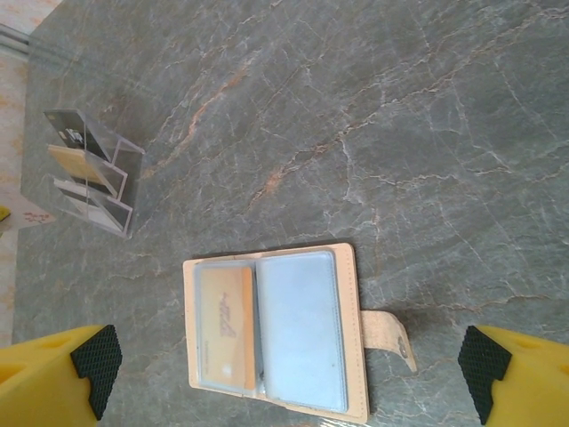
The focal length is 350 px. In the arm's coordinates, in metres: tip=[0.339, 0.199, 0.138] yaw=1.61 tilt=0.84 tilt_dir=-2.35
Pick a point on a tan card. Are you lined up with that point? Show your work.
Tan card: pixel (224, 325)
Where the gripper would land if lowered vertically: (425, 296)
Error right in the image ≈ -0.145 m
Error up in the image ≈ -0.030 m
Image right, in the arm's axes = (cos(yaw), sin(yaw)) = (cos(1.61), sin(1.61)) = (-0.039, 0.999)
Image up, in the arm's axes = (-sin(yaw), cos(yaw)) = (-0.999, -0.039)
Move = error right * image right + error up * image up = -0.145 * (-0.039, 0.999) + (-0.030) * (-0.999, -0.039) = (0.036, -0.144) m
Goal = tip + move = (0.339, 0.199) + (0.036, -0.144) = (0.375, 0.055) m
Distance to move = sqrt(0.036^2 + (-0.144)^2) = 0.148 m
Lined up (within 0.02 m)? 0.148 >= 0.02, so no
